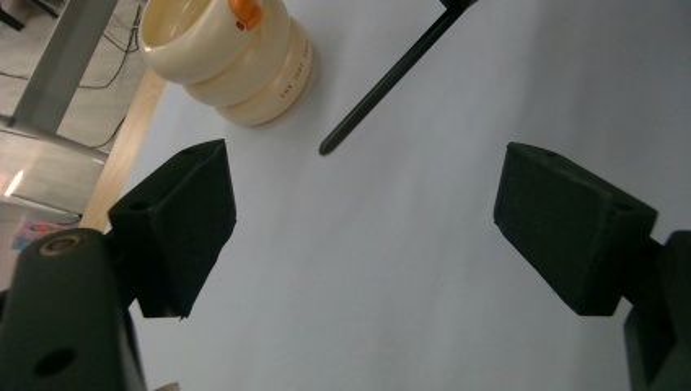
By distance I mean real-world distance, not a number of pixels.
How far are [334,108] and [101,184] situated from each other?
0.337m

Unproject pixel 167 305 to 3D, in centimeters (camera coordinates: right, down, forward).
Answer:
(-3.9, 2.4, 7.7)

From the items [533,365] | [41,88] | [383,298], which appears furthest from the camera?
[41,88]

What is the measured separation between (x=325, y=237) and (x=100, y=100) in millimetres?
2081

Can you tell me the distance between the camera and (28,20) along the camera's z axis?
242.2 centimetres

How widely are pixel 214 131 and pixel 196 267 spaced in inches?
11.00

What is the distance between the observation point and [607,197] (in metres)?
0.071

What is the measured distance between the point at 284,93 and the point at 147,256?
0.222 metres

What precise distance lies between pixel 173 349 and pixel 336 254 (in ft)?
0.519

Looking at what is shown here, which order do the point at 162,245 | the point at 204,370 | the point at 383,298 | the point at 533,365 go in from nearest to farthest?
the point at 162,245, the point at 533,365, the point at 383,298, the point at 204,370

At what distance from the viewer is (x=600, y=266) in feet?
0.236

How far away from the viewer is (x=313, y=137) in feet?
0.909

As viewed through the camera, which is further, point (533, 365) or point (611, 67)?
point (611, 67)

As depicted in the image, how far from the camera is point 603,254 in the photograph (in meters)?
0.071

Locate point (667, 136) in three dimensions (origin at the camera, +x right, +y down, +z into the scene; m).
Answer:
(0.162, -0.029, 0.175)

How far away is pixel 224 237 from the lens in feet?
0.318

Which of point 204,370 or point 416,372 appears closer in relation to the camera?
point 416,372

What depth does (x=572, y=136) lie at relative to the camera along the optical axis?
0.194 metres

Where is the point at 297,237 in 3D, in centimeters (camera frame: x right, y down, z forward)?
(-3.4, 3.1, 25.6)

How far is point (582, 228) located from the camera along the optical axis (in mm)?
75

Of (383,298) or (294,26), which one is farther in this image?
(294,26)

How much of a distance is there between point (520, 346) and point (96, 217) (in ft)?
1.487

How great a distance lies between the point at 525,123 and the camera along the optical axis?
208 millimetres
